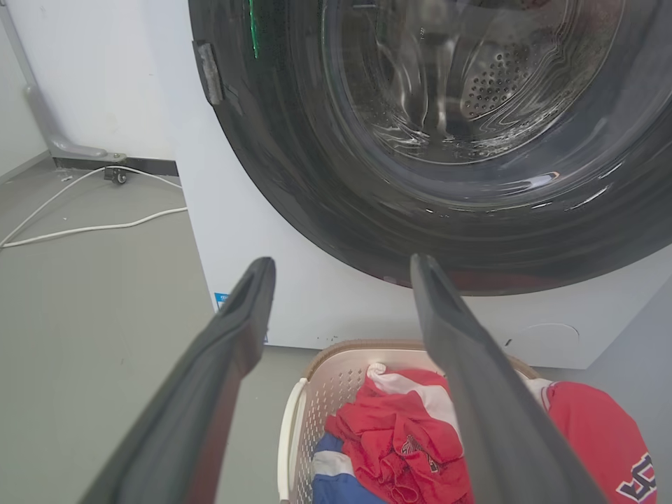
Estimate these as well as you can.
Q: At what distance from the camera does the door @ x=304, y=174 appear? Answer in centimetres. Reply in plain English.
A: The door @ x=304, y=174 sits about 32.2 cm away.
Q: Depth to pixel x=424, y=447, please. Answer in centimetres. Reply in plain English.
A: About 38.6 cm.
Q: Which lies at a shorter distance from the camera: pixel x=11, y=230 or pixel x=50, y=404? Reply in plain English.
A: Pixel x=50, y=404 is nearer.
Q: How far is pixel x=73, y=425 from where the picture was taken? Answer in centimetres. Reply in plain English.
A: Depth: 50.3 cm.
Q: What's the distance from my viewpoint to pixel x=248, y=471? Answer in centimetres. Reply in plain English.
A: It's 45.6 cm away.
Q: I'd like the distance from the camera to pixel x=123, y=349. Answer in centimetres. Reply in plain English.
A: 60.0 cm from the camera.
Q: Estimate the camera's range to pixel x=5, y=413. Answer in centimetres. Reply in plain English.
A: 51.3 cm from the camera.
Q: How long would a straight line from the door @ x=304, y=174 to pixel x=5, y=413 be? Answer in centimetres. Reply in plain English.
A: Approximately 58.0 cm.
